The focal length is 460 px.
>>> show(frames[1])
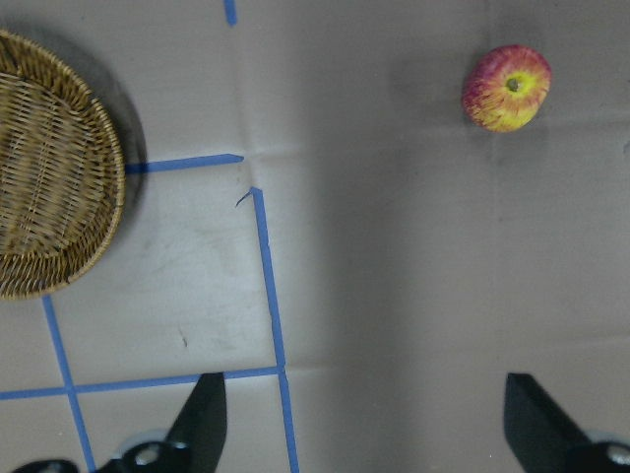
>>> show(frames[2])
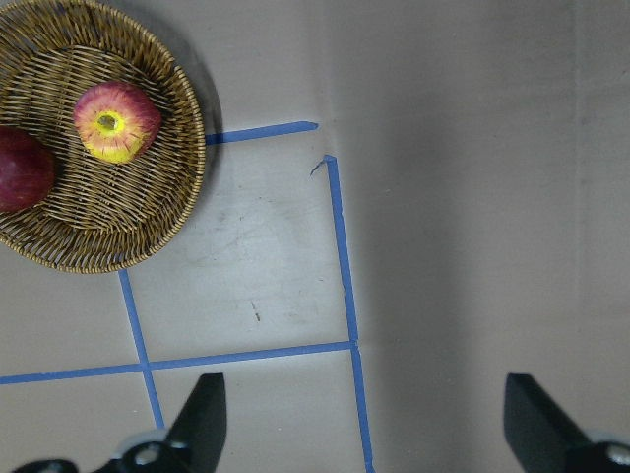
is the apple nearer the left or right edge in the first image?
right
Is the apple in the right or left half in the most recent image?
left
